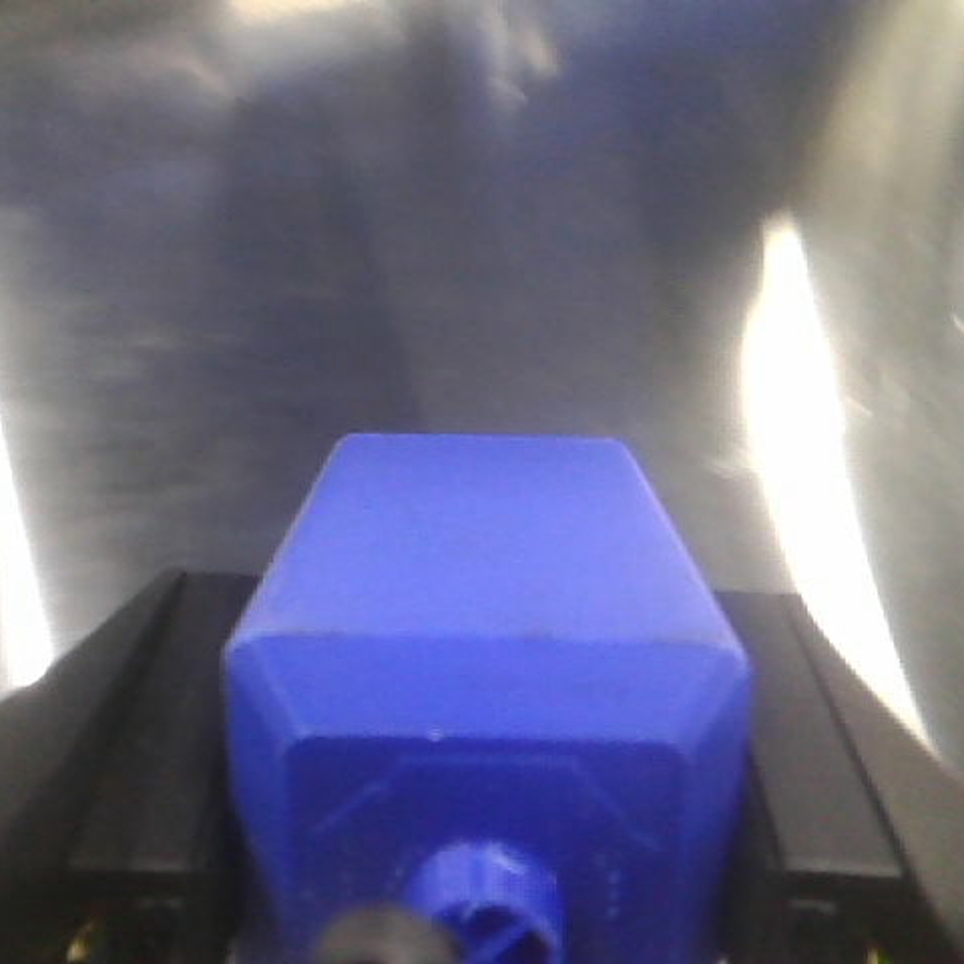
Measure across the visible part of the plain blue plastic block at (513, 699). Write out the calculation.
Real size ≈ 4.0 cm
Edge pixels: (227, 699), (746, 699)
Size in pixels = 746 - 227 = 519 px
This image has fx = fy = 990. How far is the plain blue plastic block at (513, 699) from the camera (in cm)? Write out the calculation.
Depth = focal length × real size / size in pixels = 990 × 4.0 / 519 = 7.6 cm
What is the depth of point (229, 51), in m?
0.40
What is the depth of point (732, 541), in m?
0.31
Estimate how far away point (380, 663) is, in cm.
7.7
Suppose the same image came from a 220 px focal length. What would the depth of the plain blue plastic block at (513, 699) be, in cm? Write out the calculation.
Depth = focal length × real size / size in pixels = 220 × 4.0 / 519 = 1.7 cm
